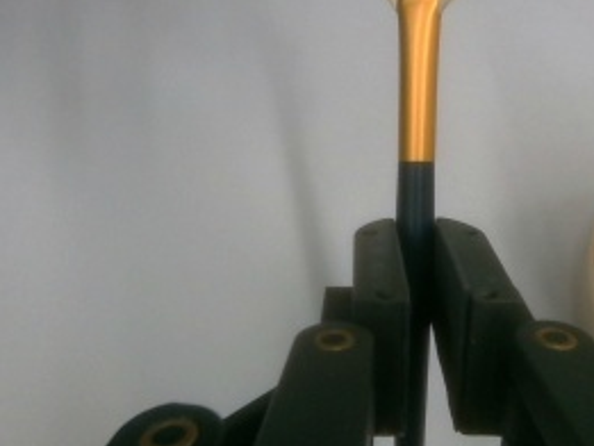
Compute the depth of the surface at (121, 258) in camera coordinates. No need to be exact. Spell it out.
twenty centimetres
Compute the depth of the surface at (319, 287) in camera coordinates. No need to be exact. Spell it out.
nineteen centimetres
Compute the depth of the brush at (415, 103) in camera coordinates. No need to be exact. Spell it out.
eight centimetres
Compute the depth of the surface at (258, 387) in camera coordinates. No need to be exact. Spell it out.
eighteen centimetres
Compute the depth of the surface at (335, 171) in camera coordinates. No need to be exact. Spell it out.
twenty centimetres
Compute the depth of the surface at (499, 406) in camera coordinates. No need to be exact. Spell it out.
seven centimetres
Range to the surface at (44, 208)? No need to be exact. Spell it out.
twenty-one centimetres
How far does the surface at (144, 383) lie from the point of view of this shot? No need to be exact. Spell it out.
eighteen centimetres
